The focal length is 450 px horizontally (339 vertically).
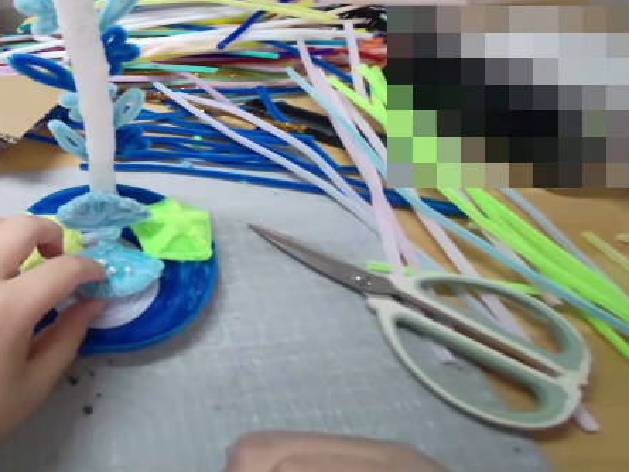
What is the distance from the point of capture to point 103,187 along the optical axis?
0.270m

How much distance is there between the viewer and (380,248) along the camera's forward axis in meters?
0.346

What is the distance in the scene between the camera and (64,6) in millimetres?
134

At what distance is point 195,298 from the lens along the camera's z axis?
0.272m

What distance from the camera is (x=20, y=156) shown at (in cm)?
30.2

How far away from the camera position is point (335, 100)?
380mm

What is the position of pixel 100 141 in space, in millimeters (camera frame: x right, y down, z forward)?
(-108, -61, 229)

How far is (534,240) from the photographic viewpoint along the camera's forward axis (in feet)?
1.214

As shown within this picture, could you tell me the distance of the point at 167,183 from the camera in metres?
0.329

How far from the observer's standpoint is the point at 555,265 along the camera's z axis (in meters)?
0.367

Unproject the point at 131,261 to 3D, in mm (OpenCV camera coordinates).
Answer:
(-96, 26, 258)

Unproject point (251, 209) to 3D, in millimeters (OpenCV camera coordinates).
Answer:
(-38, -20, 339)

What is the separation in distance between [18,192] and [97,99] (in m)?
0.149
